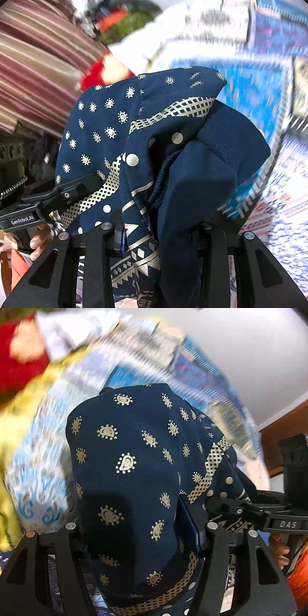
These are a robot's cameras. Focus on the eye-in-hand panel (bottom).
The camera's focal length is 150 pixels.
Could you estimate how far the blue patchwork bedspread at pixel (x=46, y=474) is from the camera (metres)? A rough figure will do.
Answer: 0.13 m
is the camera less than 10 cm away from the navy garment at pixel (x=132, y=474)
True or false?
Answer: True
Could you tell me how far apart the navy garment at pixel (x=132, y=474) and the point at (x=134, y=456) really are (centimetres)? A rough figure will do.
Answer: 1 cm
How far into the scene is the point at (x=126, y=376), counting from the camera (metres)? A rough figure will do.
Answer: 0.29 m
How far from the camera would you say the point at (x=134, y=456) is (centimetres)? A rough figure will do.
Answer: 8 cm
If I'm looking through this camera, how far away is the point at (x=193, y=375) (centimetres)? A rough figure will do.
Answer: 50 cm
